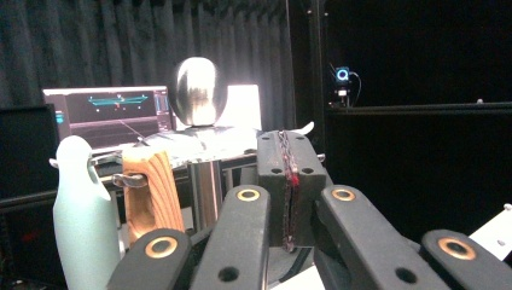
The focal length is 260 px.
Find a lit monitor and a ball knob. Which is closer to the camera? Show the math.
Lit monitor: pixel (109, 114), depth ≈ 141.7 cm
Ball knob: pixel (197, 91), depth ≈ 12.8 cm
Comparison: 12.8 < 141.7
Closer to the camera: ball knob
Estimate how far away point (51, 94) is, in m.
1.277
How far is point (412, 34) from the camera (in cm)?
113.5
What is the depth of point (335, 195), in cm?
7.2
